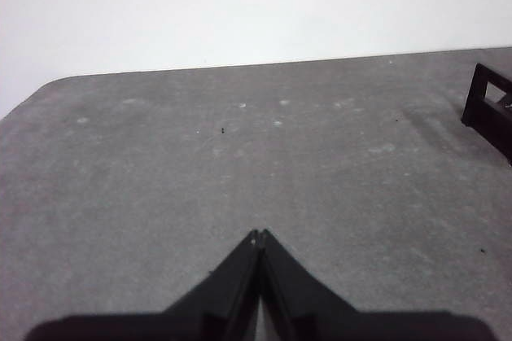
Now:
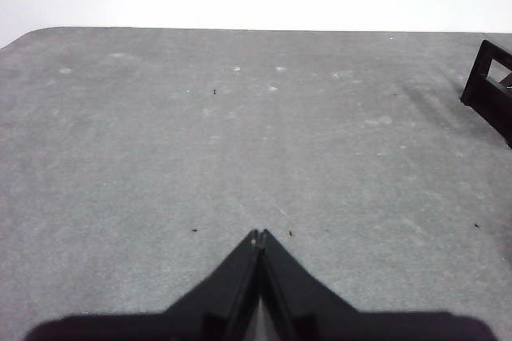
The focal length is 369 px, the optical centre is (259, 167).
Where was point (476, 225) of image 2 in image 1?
[482, 250]
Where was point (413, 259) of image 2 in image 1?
[421, 289]
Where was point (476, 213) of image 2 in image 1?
[482, 238]
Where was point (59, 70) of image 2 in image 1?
[77, 120]
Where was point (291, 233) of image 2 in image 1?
hidden
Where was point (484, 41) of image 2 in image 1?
[478, 65]
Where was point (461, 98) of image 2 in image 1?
[462, 119]
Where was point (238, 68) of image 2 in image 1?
[243, 105]
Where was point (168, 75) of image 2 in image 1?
[178, 117]
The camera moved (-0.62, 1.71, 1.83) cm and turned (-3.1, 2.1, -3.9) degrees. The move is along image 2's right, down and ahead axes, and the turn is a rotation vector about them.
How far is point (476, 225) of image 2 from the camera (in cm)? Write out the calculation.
In image 1: (482, 250)
Lens distortion: small
With the camera's turn undone = (482, 250) rotated by (3.1, -2.1, 3.9) degrees = (456, 242)
Parallax in x = 456 - 476 = -20 px
Pixels from centre = 456 - 259 = 197 px
Depth = (focal length * move right - pixels from centre * move ahead) / parallax = (369 * (-0.62) - 197 * 1.83) / (-20) = (-228.78 - 360.51) / (-20) = -589.29 / (-20) = 29.5 cm
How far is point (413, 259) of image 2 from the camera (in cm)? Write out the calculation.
In image 1: (421, 289)
Lens distortion: small
With the camera's turn undone = (421, 289) rotated by (3.1, -2.1, 3.9) degrees = (395, 276)
Parallax in x = 395 - 413 = -18 px
Pixels from centre = 395 - 259 = 136 px
Depth = (focal length * move right - pixels from centre * move ahead) / parallax = (369 * (-0.62) - 136 * 1.83) / (-18) = (-228.78 - 248.88) / (-18) = -477.66 / (-18) = 26.5 cm
